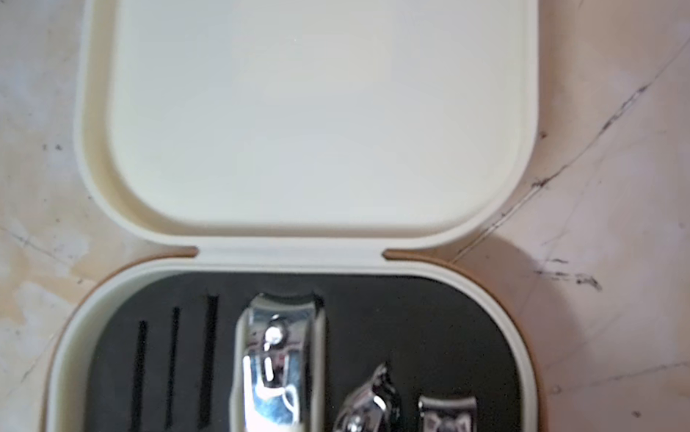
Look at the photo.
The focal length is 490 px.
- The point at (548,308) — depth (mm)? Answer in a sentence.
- In camera coordinates, the point at (548,308) has a depth of 114 millimeters.
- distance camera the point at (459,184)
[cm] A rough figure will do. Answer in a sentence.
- Along the camera's viewing axis, the point at (459,184) is 12 centimeters out.
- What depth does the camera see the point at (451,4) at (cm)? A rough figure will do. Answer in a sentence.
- In camera coordinates, the point at (451,4) has a depth of 13 centimeters.
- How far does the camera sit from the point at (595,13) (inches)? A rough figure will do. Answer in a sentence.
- The point at (595,13) sits 5 inches from the camera.
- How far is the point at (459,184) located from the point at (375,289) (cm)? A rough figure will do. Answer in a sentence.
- Measured point to point, the point at (459,184) and the point at (375,289) are 3 centimeters apart.
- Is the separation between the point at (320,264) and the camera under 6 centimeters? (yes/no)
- no
